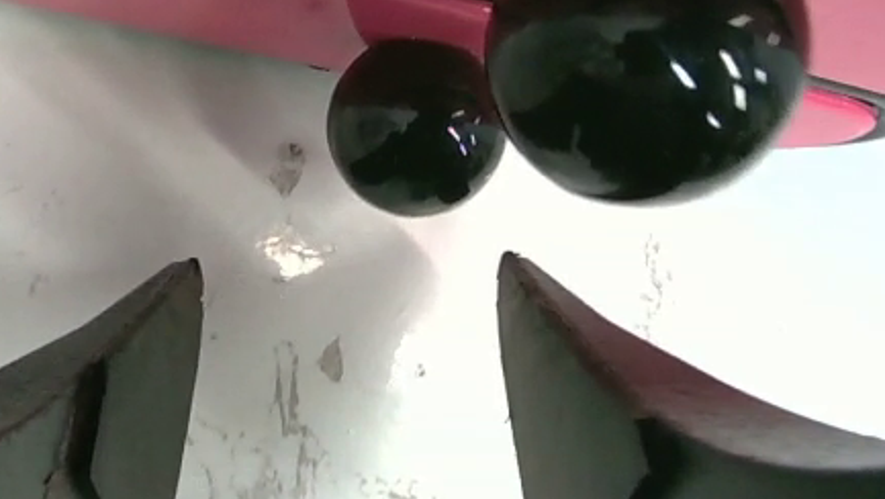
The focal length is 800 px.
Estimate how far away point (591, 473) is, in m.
0.094
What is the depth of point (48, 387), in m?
0.087
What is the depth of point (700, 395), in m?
0.086
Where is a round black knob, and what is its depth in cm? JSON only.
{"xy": [646, 37], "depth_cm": 6.8}
